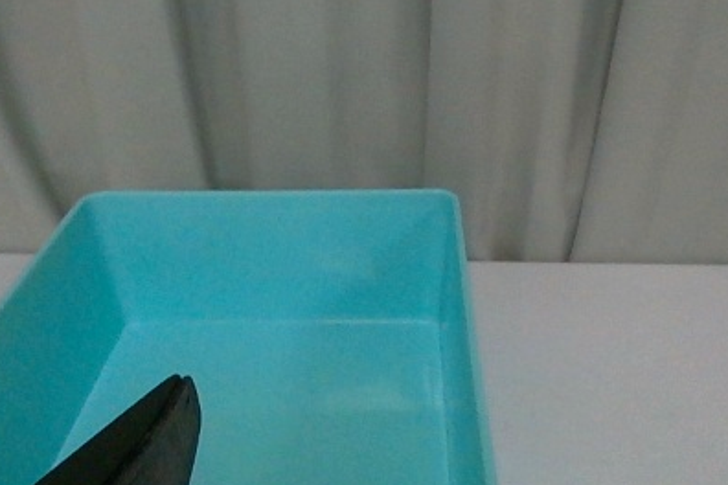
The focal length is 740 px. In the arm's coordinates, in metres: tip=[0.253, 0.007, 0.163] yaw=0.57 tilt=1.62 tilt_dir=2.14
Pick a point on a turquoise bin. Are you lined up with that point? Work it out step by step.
Turquoise bin: at (466, 327)
Going straight down, the gripper lands: below the image
Gap right in the image ≈ 0.018 m
Gap up in the image ≈ 0.218 m
Image right, in the arm's axes = (cos(yaw), sin(yaw)) = (cos(0.57), sin(0.57)) = (0.842, 0.540)
Image up, in the arm's axes = (-sin(yaw), cos(yaw)) = (-0.540, 0.842)
Move = gap right * image right + gap up * image up = 0.018 * (0.842, 0.540) + 0.218 * (-0.540, 0.842) = (-0.103, 0.193) m
New position = tip + move = (0.253, 0.007) + (-0.103, 0.193) = (0.150, 0.200) m
Distance to move = sqrt((-0.103)^2 + 0.193^2) = 0.219 m
Lined up (within 0.02 m)? 0.219 >= 0.02, so no
